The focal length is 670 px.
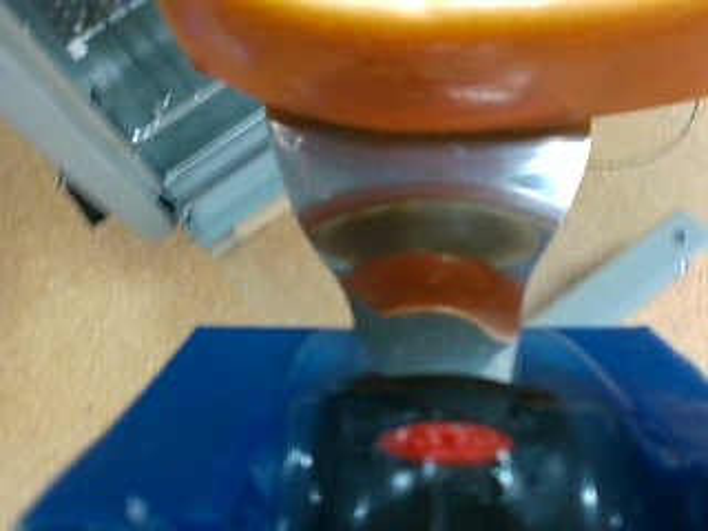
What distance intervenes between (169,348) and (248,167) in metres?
0.124

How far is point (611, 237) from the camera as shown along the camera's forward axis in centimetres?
39.9

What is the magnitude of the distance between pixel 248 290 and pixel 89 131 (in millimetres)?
159

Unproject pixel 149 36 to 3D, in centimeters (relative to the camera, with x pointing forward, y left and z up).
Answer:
(30.8, 9.8, 10.3)

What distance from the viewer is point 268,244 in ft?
1.357

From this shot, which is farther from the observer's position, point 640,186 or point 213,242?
point 640,186

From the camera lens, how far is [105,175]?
0.285 metres

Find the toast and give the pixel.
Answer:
(432,56)

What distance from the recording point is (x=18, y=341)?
0.407 metres

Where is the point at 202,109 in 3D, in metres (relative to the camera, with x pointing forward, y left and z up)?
(0.304, 0.073, 0.069)

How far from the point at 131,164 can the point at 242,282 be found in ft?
0.415

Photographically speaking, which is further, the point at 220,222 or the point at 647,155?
the point at 647,155

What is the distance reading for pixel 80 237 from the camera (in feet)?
1.391

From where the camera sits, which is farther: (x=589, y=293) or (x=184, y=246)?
(x=184, y=246)

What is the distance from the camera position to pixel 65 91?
25.2cm

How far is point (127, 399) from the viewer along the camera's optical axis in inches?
15.40

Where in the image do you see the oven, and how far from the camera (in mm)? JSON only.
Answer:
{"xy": [155, 133], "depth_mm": 298}

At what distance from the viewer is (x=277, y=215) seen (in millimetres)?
417

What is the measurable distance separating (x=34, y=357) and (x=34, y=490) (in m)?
0.075
